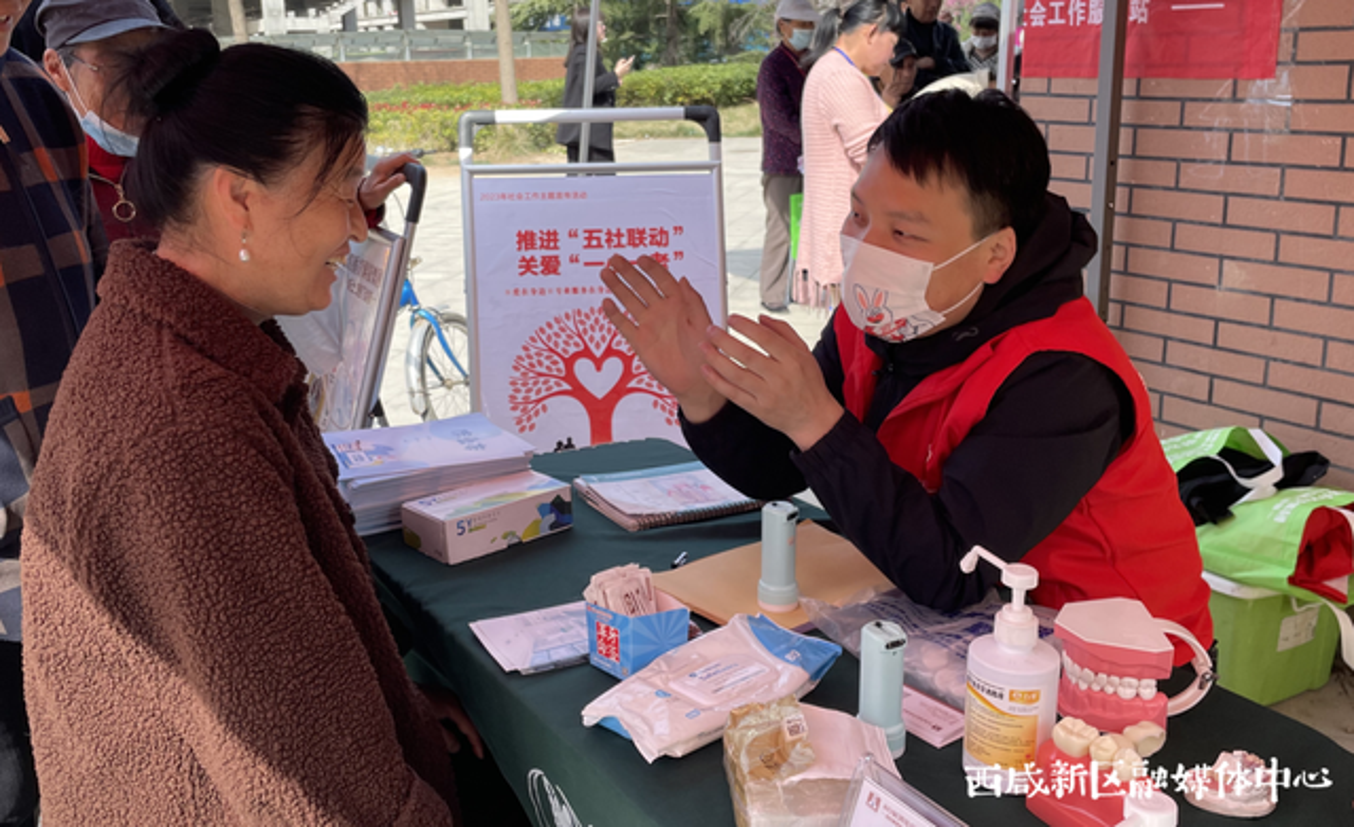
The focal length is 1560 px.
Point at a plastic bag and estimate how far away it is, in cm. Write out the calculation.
Pixel: (709, 686)
Opposite edges: (584, 724), (834, 644)
Size in the image = √((834 - 584)² + (724 - 644)²) = 262 px
True size ≈ 25.0 cm
Distance from the camera = focal length · true size / size in the image = 1560 · 25.0 / 262 = 148.9 cm
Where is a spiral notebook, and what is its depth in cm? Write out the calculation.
Pixel: (663, 495)
Opposite edges: (578, 493), (760, 502)
Size in the image = √((760 - 578)² + (502 - 493)²) = 182 px
True size ≈ 24.1 cm
Distance from the camera = focal length · true size / size in the image = 1560 · 24.1 / 182 = 206.6 cm
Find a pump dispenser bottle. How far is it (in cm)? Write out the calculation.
Pixel: (1008, 686)
Opposite edges: (1005, 794), (1014, 563)
Size in the image = √((1014 - 1005)² + (794 - 563)²) = 231 px
True size ≈ 19.7 cm
Distance from the camera = focal length · true size / size in the image = 1560 · 19.7 / 231 = 133.0 cm
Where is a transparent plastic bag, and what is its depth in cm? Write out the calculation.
Pixel: (923, 635)
Opposite edges: (809, 616), (1060, 650)
Size in the image = √((1060 - 809)² + (650 - 616)²) = 253 px
True size ≈ 25.8 cm
Distance from the camera = focal length · true size / size in the image = 1560 · 25.8 / 253 = 159.1 cm
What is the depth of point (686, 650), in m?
1.541
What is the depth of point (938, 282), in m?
1.710
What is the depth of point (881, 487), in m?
1.586
